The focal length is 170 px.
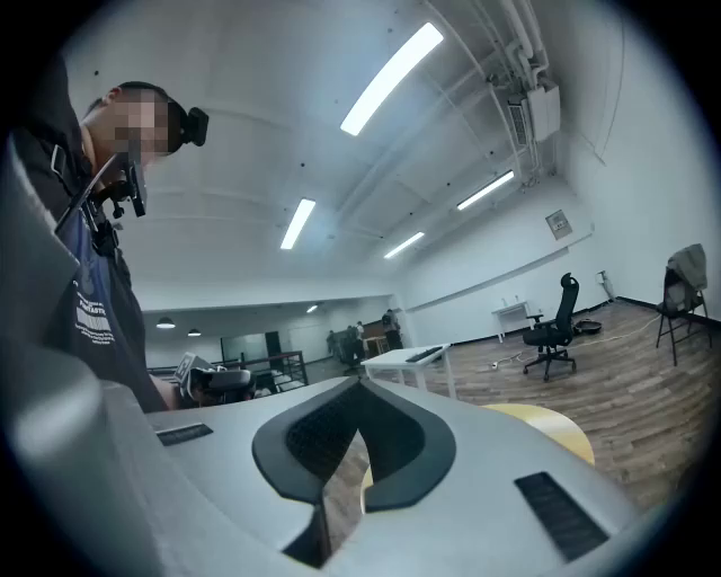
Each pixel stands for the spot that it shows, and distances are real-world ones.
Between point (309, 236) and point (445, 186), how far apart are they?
12.060 ft

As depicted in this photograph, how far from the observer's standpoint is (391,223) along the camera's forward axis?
14.917ft

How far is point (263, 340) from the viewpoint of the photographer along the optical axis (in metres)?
4.901

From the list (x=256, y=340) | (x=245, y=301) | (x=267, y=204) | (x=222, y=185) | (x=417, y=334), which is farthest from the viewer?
(x=417, y=334)

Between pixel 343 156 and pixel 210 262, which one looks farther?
pixel 210 262

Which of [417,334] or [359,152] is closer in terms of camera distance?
[359,152]

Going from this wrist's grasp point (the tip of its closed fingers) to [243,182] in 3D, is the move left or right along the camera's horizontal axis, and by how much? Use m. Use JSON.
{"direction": "left", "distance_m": 2.114}

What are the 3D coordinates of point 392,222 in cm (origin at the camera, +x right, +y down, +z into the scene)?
(94.2, -185.2, 450.8)

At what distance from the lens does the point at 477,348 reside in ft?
12.341

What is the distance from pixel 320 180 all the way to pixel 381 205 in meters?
1.557

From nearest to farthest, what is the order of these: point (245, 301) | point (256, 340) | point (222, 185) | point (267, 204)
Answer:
point (222, 185) < point (267, 204) < point (245, 301) < point (256, 340)

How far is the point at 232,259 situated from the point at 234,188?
1879 mm

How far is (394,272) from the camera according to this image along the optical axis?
22.896ft

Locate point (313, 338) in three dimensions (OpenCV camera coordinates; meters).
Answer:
(-1.640, 1.812, 5.949)

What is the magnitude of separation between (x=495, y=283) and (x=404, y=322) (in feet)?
11.495

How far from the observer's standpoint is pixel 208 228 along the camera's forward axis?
115.85 inches

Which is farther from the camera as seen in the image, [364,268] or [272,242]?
[364,268]

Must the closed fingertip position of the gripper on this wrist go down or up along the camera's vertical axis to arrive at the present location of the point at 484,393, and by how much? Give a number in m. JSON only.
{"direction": "down", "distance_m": 1.349}

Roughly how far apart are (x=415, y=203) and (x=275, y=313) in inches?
209.27

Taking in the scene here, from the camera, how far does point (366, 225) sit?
14.486ft

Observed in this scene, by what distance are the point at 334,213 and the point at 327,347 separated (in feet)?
15.469

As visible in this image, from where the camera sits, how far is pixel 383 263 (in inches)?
258.95

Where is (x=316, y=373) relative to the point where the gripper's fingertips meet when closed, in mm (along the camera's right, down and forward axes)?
(-1402, 2738, 5075)

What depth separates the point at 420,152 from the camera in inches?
103.70

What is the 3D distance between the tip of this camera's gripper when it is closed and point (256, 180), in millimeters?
3716

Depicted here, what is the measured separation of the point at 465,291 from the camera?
4752 mm

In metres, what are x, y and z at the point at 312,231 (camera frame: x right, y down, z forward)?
(-1.190, -1.481, 4.178)
